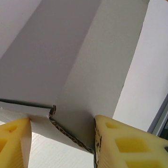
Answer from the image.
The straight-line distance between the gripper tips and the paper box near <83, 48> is 1.6 inches.
